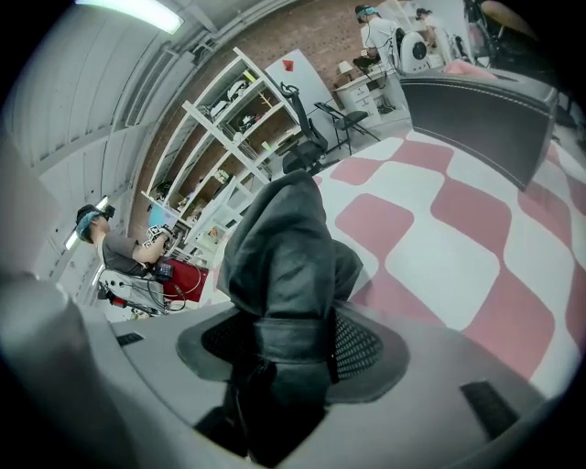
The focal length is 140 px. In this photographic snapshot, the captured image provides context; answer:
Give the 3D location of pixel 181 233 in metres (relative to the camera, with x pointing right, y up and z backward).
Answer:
(-3.005, -0.007, -3.174)

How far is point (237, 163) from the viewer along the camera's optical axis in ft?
8.274

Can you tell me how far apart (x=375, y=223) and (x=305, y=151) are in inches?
57.53

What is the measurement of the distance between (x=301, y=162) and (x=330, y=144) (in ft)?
3.036

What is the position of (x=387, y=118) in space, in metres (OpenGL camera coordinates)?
(1.535, 1.852, -1.606)

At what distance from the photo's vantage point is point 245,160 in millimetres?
1934

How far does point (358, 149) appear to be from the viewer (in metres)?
1.607

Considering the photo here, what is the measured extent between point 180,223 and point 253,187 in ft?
7.018

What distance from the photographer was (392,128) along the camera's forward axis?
1.418 metres

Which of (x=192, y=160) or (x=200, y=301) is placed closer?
(x=200, y=301)

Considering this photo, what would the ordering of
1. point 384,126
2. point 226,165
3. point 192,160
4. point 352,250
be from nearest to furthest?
point 352,250 < point 384,126 < point 192,160 < point 226,165

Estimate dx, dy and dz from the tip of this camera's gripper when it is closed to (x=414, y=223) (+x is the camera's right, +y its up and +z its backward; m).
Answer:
(0.130, 0.062, -0.008)

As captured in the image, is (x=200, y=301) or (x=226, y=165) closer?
(x=200, y=301)

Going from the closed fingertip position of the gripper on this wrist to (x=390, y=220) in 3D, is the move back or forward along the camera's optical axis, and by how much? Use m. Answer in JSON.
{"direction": "forward", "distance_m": 0.028}

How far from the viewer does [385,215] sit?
14.1 cm

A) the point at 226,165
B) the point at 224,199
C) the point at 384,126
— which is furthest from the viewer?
the point at 226,165

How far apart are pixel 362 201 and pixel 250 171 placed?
91.95 inches

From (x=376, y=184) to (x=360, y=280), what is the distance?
13.3 cm

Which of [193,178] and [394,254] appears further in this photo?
[193,178]

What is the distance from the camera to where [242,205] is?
2715 millimetres

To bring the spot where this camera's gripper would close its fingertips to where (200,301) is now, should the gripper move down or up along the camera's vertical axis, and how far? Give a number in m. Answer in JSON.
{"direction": "down", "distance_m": 0.126}

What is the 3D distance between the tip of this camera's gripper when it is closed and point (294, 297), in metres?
0.035

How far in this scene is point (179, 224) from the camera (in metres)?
2.984

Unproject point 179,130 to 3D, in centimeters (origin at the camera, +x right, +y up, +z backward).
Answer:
(-173.9, 157.6, -148.7)

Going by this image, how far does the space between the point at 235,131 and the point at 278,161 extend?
990 mm

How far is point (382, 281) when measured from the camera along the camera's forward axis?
110 mm

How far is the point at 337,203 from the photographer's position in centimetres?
19.8
